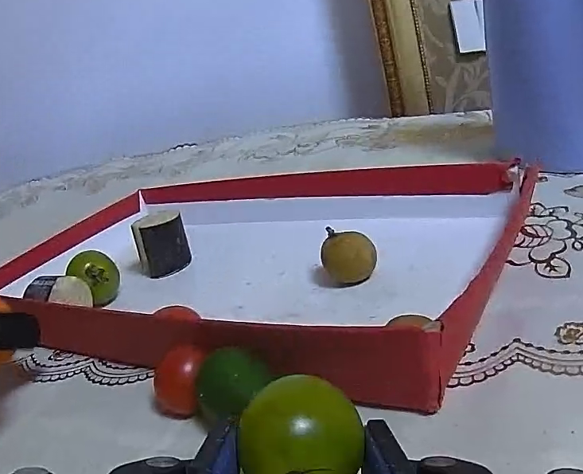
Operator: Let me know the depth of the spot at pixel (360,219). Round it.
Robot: Around 39 cm
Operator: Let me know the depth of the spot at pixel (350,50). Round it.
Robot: Around 105 cm
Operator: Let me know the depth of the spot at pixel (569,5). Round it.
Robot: Around 38 cm
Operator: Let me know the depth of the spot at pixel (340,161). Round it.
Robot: Around 57 cm
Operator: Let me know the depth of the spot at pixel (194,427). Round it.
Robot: Around 22 cm
